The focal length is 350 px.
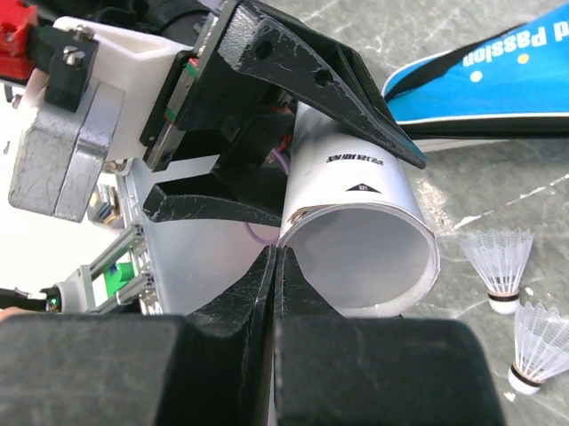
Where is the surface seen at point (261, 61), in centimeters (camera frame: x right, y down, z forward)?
(-1.1, -5.8, 13.4)

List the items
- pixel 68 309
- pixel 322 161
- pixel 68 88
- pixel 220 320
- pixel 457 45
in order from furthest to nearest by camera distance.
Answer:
1. pixel 68 309
2. pixel 457 45
3. pixel 322 161
4. pixel 68 88
5. pixel 220 320

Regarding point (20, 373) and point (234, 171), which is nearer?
point (20, 373)

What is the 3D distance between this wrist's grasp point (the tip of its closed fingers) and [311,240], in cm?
1.6

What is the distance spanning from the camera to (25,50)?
0.097 metres

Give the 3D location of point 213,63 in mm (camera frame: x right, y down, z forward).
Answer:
(-31, -59, 138)

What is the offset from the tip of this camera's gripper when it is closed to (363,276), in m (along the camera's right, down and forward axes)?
(0.038, 0.011, 0.009)

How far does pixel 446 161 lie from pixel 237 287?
1.170 feet

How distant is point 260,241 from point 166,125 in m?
0.411

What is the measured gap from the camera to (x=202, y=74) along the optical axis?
0.456ft

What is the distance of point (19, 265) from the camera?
196.0 cm

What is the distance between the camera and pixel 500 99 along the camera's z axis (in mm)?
306

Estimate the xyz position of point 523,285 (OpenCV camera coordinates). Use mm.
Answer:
(227, 73, 339)

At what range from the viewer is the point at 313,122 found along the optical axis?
20.4 centimetres

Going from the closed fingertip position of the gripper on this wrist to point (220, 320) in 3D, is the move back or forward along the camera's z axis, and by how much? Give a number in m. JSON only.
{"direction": "back", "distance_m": 0.076}

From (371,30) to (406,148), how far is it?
346 mm

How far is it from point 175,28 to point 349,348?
0.187 metres

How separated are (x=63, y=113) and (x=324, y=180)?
0.315 feet

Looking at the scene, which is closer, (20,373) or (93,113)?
(20,373)

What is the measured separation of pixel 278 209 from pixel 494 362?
300 mm

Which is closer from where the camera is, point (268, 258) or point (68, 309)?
point (268, 258)

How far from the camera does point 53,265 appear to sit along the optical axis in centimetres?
209.7

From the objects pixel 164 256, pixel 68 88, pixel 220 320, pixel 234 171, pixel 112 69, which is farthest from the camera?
pixel 164 256

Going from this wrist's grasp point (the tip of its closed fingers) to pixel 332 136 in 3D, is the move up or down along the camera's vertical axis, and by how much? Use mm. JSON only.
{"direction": "up", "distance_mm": 58}

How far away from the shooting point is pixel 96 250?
7.532 feet

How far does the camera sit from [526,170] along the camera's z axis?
34.1cm

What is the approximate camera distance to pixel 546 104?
0.281 meters
